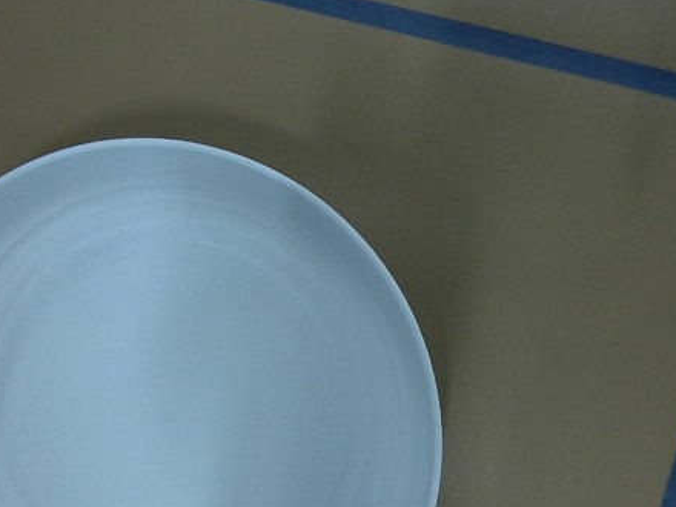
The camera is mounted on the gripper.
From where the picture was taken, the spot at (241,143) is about 29.5 centimetres away.
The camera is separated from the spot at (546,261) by 27.8 centimetres.
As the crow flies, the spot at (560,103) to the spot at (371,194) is 8.3 centimetres.
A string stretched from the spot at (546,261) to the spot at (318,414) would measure 11.0 centimetres.
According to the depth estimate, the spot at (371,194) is 28.8 centimetres from the camera.
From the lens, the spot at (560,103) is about 27.2 centimetres away.
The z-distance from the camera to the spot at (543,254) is 27.8 centimetres.
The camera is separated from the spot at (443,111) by 28.0 centimetres.
